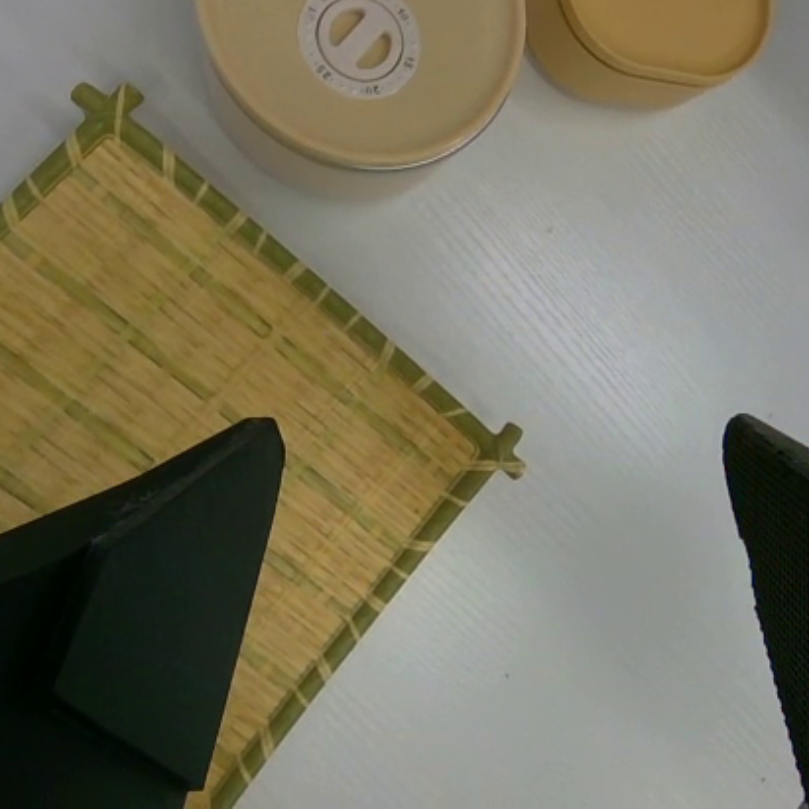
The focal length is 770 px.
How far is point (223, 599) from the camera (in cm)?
12.2
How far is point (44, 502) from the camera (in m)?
0.284
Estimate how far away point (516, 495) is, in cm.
34.7
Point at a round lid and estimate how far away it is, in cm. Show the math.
Location: (359, 0)
Opposite edges: (199, 16), (524, 16)
Span in the image = 524 − 199 = 325 px
Physical span ≈ 11.3 cm
Depth = focal length × physical span / span in the image = 770 × 11.3 / 325 = 26.8 cm
